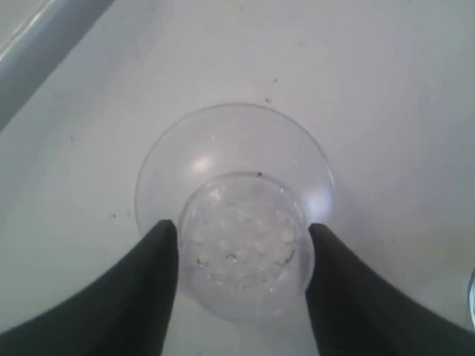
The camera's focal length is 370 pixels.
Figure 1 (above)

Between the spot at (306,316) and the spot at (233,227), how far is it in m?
0.100 m
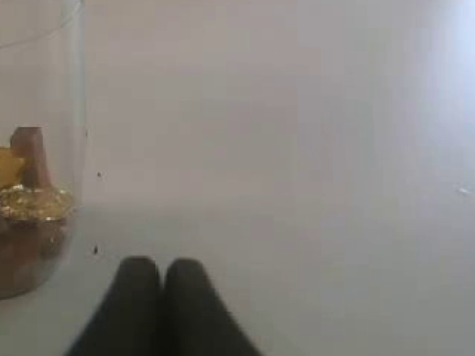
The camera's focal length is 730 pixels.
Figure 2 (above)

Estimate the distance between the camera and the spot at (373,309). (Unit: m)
0.351 m
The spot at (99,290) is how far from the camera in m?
0.340 m
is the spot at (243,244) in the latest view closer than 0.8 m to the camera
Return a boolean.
true
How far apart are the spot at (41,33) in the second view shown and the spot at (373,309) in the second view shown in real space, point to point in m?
0.199 m
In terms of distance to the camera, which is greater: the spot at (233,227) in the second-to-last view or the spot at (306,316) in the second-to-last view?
the spot at (306,316) in the second-to-last view
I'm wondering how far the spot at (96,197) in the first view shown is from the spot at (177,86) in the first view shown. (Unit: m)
0.062 m
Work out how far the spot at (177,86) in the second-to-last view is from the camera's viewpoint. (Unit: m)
0.161 m
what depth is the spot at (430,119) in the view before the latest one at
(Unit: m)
0.169 m
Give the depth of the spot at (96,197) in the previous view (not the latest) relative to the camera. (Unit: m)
0.170 m
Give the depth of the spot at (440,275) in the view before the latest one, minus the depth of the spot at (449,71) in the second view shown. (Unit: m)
-0.351 m
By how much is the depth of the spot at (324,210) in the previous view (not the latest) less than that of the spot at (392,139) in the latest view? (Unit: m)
0.287 m
